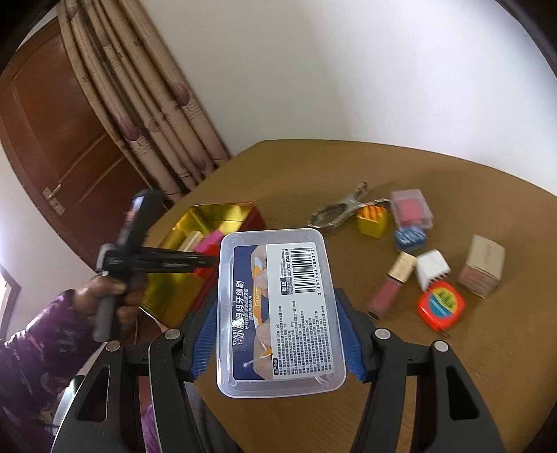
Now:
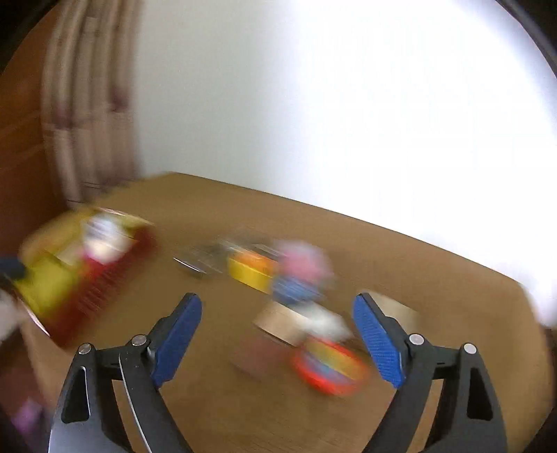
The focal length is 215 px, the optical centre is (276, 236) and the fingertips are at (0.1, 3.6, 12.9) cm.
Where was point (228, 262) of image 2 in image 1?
[358, 220]
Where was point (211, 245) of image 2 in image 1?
[337, 205]
